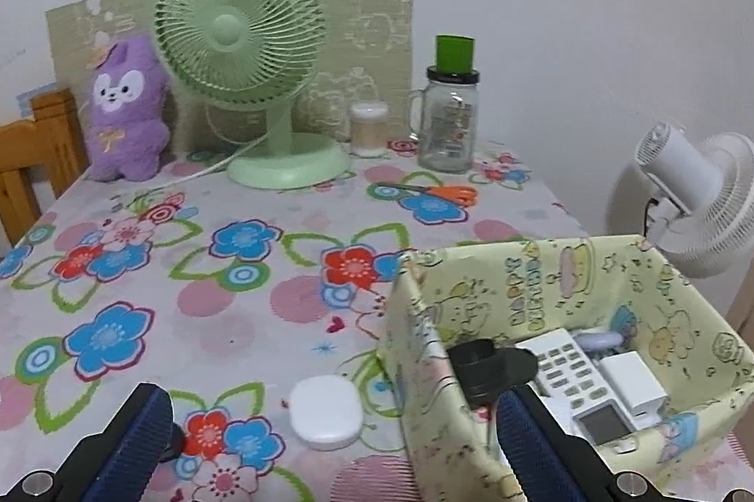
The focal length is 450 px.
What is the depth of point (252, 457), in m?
0.26
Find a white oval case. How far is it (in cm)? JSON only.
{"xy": [325, 411], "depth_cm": 26.8}
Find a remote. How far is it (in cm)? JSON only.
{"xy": [563, 371], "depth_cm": 26.7}
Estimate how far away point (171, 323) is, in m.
0.36
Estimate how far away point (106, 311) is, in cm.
37.3
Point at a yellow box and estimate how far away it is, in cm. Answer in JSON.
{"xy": [490, 468], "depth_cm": 14.5}
